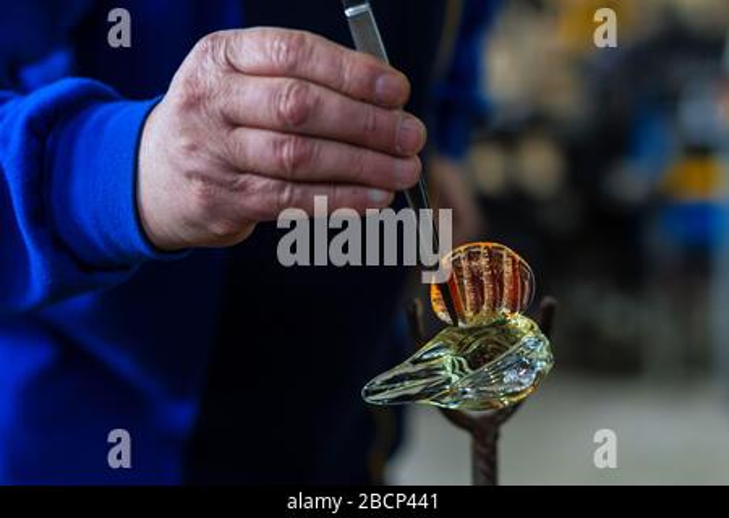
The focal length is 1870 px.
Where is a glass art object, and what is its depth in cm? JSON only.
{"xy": [475, 340], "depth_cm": 82.7}
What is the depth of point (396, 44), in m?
1.074
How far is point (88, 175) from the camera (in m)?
0.890
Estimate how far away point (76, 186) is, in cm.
89.8
